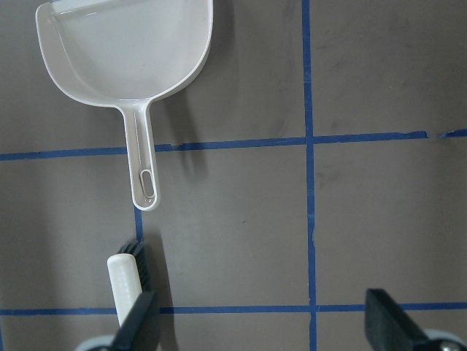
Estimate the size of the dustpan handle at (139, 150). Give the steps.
Actual size ≈ 12.4 cm
Edges: (134, 106), (148, 210)
Size in the image = sqrt((148 - 134)^2 + (210 - 106)^2) = 105 px
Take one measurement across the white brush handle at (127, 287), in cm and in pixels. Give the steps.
Actual size ≈ 3.8 cm
Edges: (112, 291), (140, 285)
Size in the image = sqrt((140 - 112)^2 + (291 - 285)^2) = 29 px
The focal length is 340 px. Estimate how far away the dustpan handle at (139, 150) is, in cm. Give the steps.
Distance from the camera = focal length * actual size / size in the image = 340 * 12.4 / 105 = 40.2 cm
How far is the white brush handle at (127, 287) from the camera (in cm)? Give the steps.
Distance from the camera = focal length * actual size / size in the image = 340 * 3.8 / 29 = 44.6 cm
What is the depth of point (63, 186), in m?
0.49
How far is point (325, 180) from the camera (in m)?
0.46
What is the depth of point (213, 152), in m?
0.47
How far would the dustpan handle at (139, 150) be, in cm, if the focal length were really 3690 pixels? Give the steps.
Distance from the camera = focal length * actual size / size in the image = 3690 * 12.4 / 105 = 435.8 cm
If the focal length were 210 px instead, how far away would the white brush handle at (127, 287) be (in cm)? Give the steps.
Distance from the camera = focal length * actual size / size in the image = 210 * 3.8 / 29 = 27.5 cm
